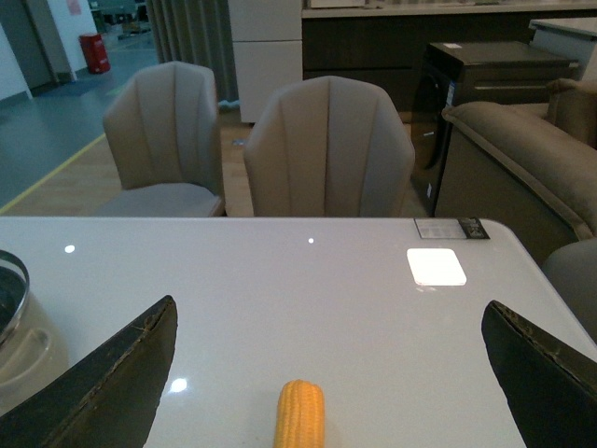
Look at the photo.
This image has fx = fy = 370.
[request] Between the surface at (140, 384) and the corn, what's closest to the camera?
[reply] the surface at (140, 384)
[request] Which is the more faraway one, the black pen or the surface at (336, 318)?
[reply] black pen not visible
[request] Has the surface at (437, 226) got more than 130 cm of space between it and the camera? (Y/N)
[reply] N
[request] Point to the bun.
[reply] not in frame
